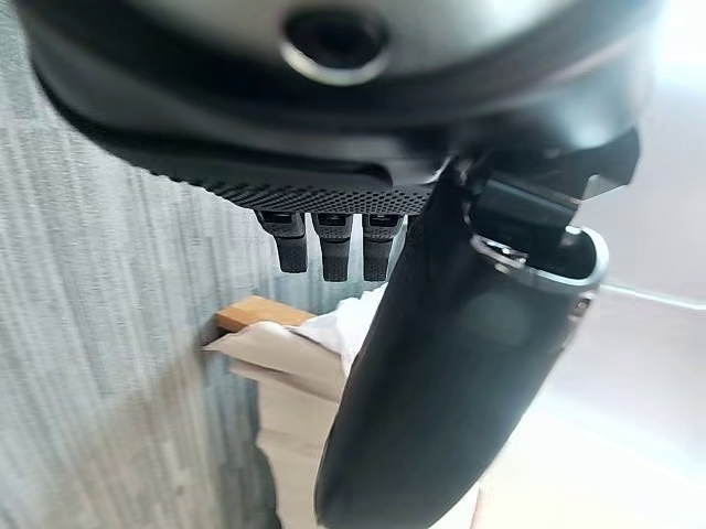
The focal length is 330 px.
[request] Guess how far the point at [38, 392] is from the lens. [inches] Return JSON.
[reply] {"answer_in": 23.8}
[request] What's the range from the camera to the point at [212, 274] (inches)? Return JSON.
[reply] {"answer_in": 35.3}
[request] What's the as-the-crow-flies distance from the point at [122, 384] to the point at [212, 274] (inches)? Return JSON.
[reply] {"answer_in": 12.4}
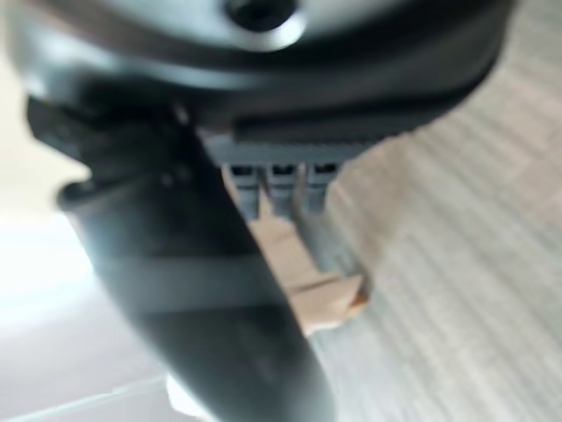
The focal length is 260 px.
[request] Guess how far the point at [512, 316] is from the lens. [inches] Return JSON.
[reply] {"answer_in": 24.6}
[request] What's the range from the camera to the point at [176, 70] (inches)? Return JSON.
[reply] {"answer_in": 1.8}
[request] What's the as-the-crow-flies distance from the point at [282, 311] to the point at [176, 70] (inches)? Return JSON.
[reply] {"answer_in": 2.3}
